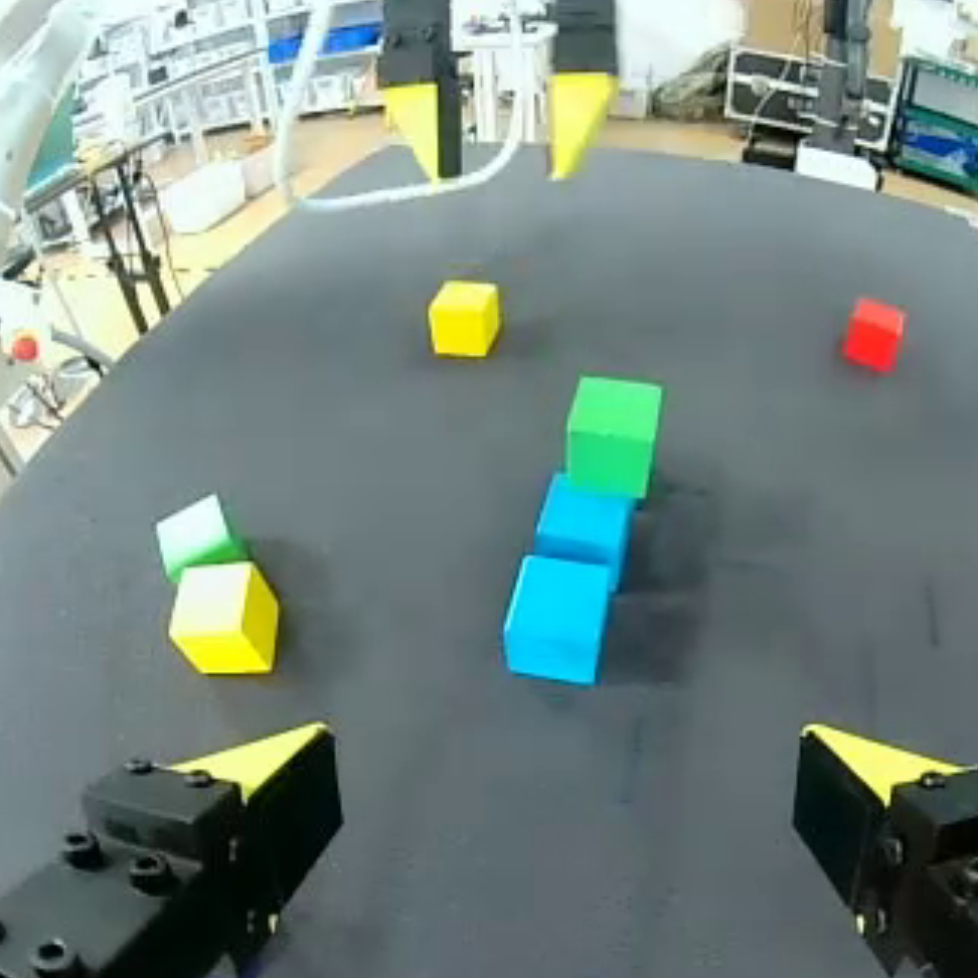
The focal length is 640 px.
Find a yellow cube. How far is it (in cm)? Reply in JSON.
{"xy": [224, 623], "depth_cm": 18.8}
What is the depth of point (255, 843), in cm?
6.7
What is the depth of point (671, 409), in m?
0.314
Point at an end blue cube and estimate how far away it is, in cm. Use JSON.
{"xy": [559, 602], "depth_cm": 20.1}
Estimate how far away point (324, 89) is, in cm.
358.6
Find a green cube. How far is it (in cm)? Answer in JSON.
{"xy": [614, 412], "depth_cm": 21.9}
